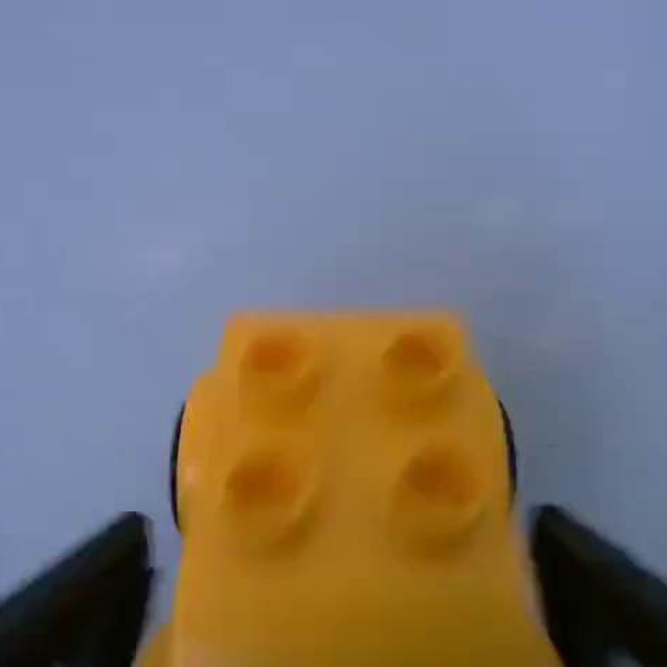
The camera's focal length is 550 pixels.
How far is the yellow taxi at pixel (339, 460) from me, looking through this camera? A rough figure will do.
7 cm
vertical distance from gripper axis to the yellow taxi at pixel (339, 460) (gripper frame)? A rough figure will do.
3 cm up
